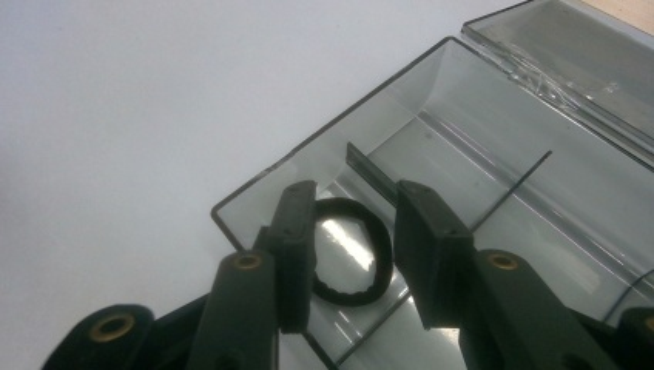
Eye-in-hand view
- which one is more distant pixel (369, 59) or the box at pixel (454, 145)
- pixel (369, 59)
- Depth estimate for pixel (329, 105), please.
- around 0.19 m
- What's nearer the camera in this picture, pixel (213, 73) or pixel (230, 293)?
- pixel (230, 293)
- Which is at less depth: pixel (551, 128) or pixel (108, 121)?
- pixel (551, 128)
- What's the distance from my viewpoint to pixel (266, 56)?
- around 0.20 m
